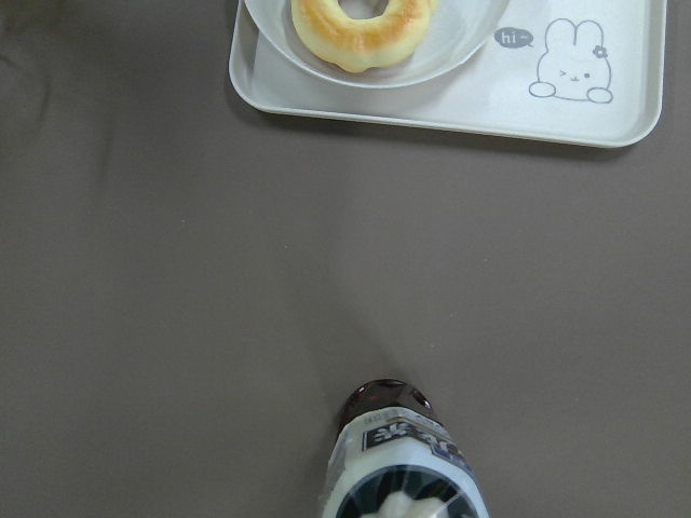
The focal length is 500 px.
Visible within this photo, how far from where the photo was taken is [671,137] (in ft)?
1.170

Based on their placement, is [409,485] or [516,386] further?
[516,386]

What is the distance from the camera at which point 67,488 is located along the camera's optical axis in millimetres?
341

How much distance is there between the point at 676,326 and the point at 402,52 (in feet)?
0.874

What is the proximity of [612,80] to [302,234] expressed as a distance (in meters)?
0.251

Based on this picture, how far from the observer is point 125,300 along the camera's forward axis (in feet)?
1.165

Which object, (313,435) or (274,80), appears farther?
(274,80)

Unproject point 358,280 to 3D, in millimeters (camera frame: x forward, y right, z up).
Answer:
(352, 9, -16)

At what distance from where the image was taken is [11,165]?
369mm

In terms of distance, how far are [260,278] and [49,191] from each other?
0.559 feet

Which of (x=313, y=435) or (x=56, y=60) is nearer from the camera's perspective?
(x=313, y=435)

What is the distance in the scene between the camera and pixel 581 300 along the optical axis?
346mm

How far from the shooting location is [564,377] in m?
0.340

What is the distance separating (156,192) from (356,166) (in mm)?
147

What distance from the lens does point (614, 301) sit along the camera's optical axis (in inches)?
13.58

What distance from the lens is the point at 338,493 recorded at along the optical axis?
0.186m

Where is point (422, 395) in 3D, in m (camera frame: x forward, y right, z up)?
(0.323, 0.049, -0.089)

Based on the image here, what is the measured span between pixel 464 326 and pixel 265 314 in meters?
0.140

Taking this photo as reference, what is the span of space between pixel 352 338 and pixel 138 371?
0.496 ft

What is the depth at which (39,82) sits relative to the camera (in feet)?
1.233

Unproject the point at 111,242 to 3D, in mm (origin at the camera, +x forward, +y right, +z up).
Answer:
(360, -170, 11)

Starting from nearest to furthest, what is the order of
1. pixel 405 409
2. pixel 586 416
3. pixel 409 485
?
1. pixel 409 485
2. pixel 405 409
3. pixel 586 416

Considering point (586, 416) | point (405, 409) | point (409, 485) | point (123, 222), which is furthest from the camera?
point (123, 222)
